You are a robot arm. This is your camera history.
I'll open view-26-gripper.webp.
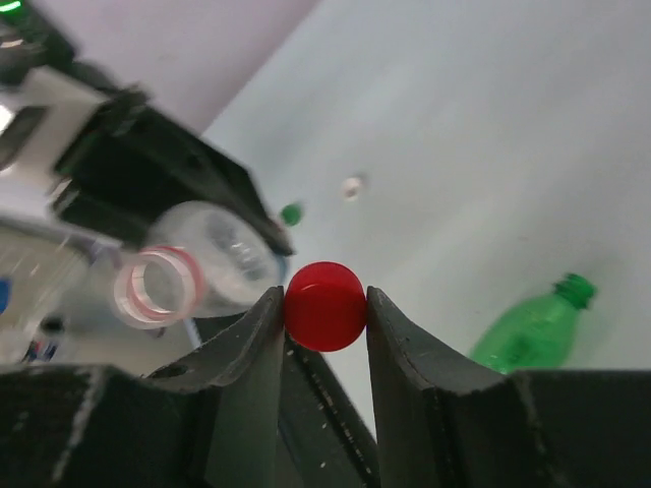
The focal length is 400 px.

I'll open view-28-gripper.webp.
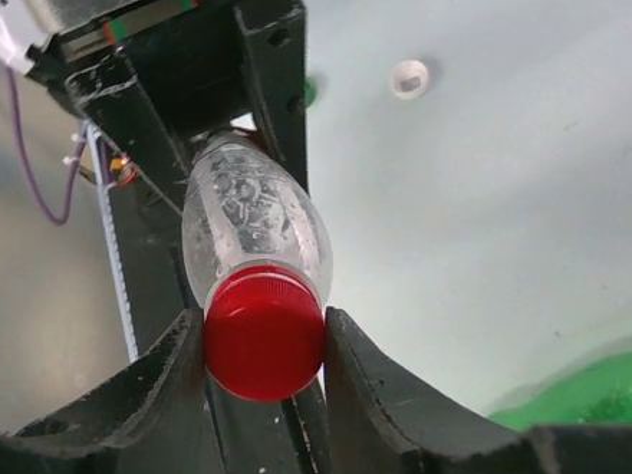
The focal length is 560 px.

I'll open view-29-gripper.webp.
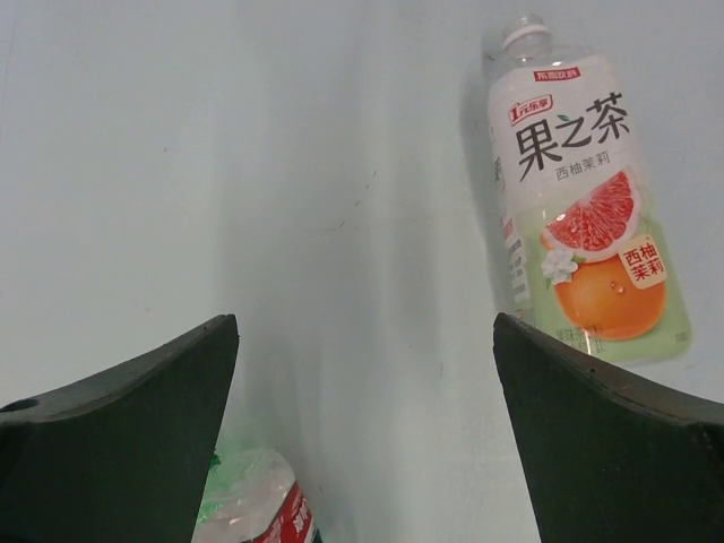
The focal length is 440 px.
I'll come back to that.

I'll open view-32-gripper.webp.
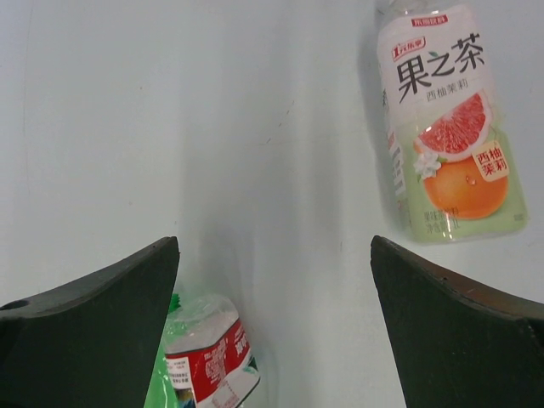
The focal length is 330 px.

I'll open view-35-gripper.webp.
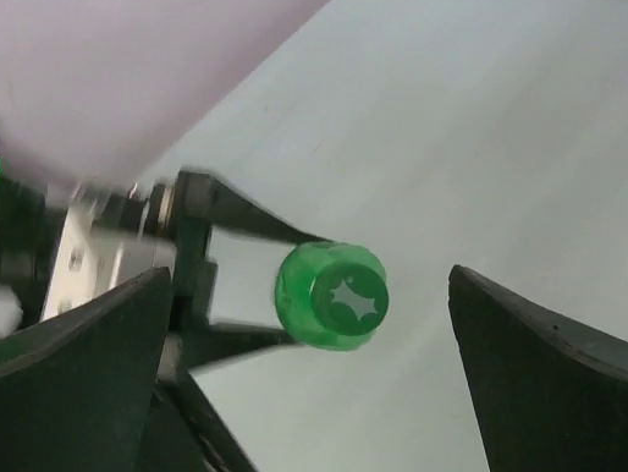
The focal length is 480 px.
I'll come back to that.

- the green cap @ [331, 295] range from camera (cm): 19.8
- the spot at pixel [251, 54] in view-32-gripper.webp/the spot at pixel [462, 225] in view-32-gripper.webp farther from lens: spot at pixel [251, 54] in view-32-gripper.webp
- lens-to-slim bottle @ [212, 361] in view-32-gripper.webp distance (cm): 25.5
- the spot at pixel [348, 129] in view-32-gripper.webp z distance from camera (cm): 32.4
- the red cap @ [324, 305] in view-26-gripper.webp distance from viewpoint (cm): 13.7
